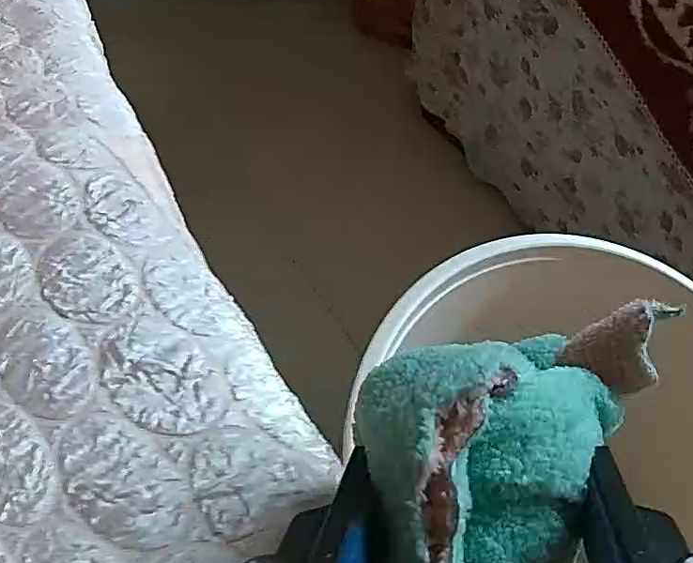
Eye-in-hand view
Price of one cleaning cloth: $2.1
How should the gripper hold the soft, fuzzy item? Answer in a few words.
Firmly, bunched between both jaws
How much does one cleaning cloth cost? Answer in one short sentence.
One cleaning cloth costs $2.1.
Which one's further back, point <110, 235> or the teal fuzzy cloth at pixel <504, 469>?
point <110, 235>
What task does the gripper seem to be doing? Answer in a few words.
Moving a cloth at a bucket
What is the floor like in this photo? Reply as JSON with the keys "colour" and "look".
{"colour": "brown", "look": "plain and smooth"}
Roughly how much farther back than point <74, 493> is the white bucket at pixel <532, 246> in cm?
roughly 17.5 cm
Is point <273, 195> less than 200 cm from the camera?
yes
